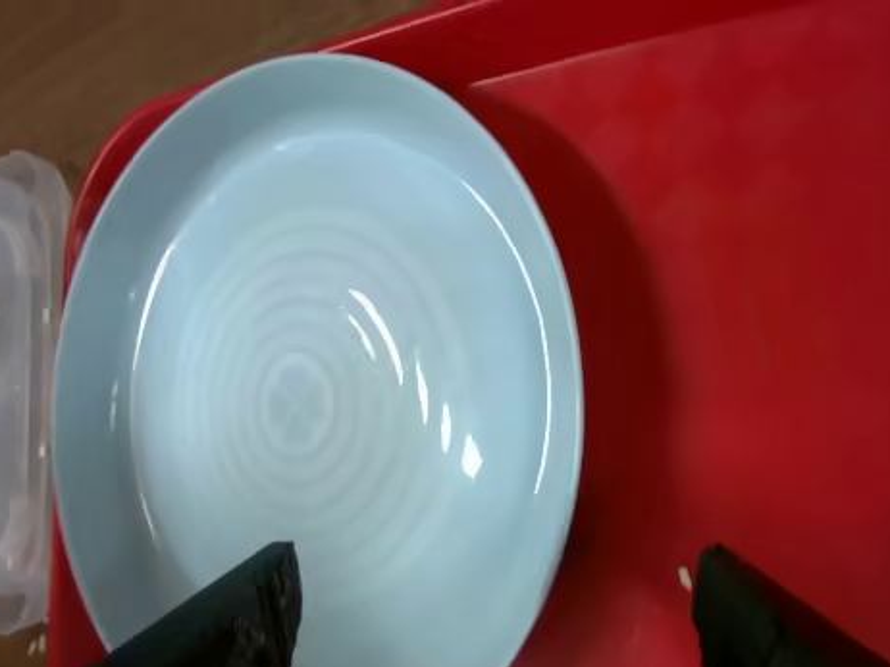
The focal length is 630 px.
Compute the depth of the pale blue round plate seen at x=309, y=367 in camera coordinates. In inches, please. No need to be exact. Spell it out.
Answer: seven inches
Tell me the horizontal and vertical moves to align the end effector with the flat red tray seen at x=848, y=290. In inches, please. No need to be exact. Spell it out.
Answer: right by three inches and up by one inch
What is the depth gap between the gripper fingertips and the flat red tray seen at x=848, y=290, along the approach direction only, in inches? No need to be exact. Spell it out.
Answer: two inches
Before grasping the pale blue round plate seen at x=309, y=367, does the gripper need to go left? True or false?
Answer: true
